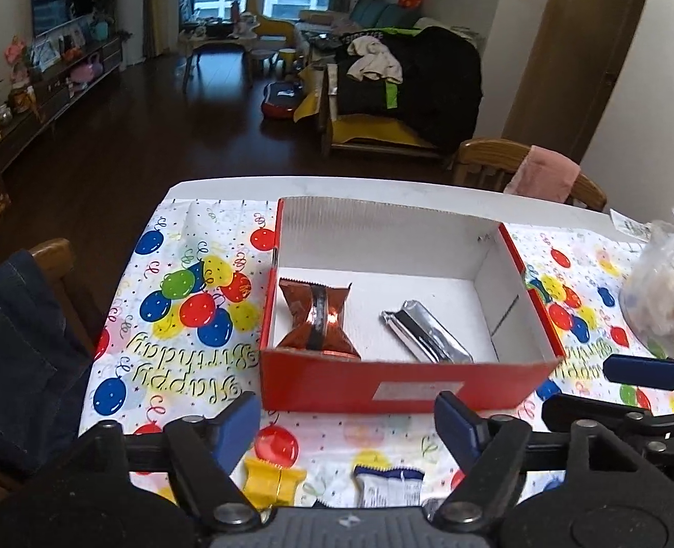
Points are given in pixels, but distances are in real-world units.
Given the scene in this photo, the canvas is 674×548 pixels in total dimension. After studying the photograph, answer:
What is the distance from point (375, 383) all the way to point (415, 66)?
1.907m

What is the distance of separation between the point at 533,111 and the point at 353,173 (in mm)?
1271

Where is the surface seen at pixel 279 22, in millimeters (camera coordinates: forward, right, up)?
(3719, -669, 2878)

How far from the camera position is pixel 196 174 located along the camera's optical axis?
6.487ft

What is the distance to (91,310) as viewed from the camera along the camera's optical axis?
1.903 ft

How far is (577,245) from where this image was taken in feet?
2.127

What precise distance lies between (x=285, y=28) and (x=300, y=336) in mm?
4465

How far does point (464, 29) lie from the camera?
6.211 ft

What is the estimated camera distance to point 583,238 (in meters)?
0.647

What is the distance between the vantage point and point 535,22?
167.9 centimetres

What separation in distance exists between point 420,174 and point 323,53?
101.1 centimetres

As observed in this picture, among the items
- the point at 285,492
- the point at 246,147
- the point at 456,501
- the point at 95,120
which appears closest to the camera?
the point at 456,501

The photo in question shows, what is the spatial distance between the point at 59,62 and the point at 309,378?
369.2cm

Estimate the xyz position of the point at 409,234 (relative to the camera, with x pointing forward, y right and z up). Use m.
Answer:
(0.478, 0.090, 0.050)

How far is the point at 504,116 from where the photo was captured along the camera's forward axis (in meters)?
2.158

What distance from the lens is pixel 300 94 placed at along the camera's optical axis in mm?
2665

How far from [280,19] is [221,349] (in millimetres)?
4591

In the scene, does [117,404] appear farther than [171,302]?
No

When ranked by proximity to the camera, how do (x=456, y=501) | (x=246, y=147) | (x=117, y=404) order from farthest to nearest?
(x=246, y=147) > (x=117, y=404) > (x=456, y=501)

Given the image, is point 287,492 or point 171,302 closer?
point 287,492

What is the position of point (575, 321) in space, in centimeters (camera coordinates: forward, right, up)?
(50.5, 35.9, -6.5)

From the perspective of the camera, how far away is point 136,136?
89.22 inches

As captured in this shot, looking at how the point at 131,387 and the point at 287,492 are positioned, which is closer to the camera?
the point at 287,492
